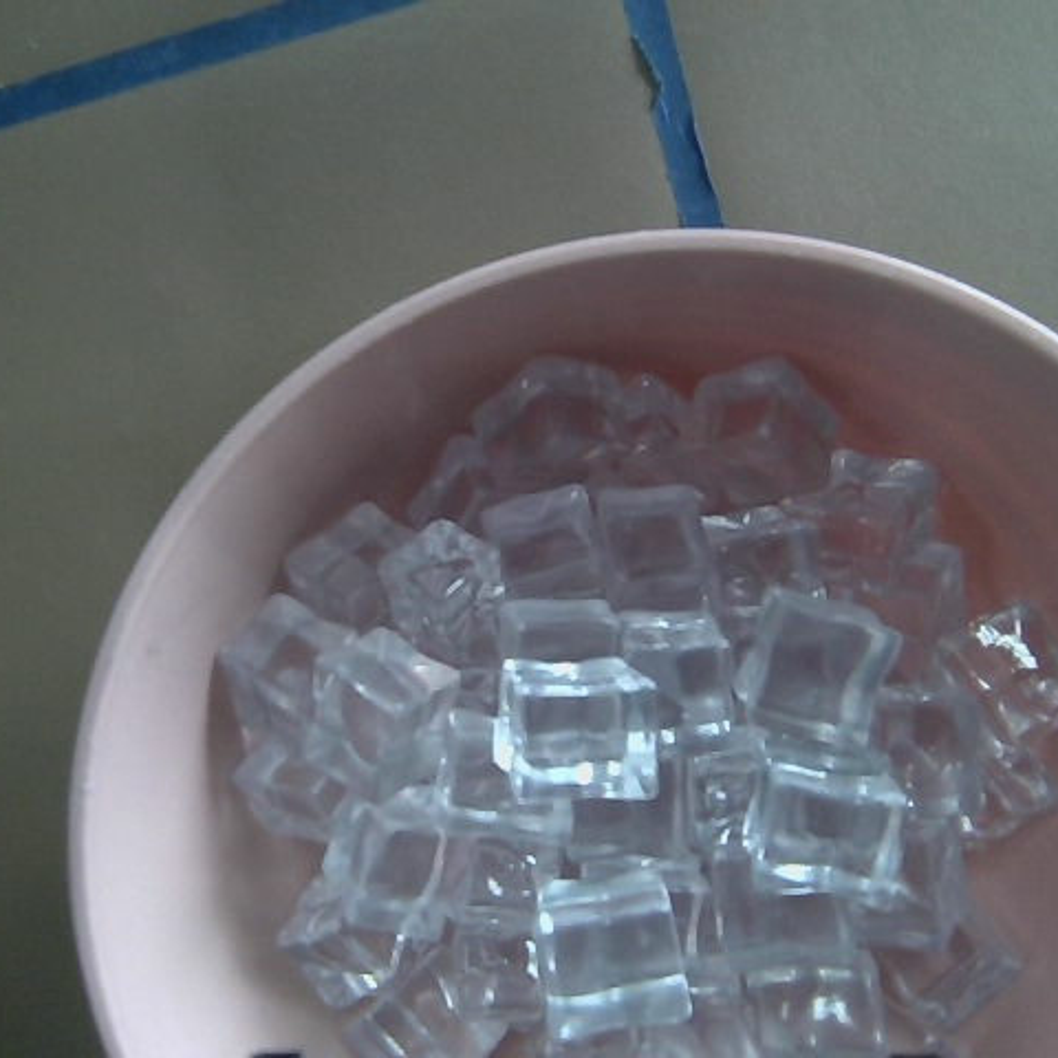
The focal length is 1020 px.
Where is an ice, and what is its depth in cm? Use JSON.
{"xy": [611, 953], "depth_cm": 20.1}
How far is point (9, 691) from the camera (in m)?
0.27
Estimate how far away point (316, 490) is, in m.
0.20
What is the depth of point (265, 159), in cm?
26.1
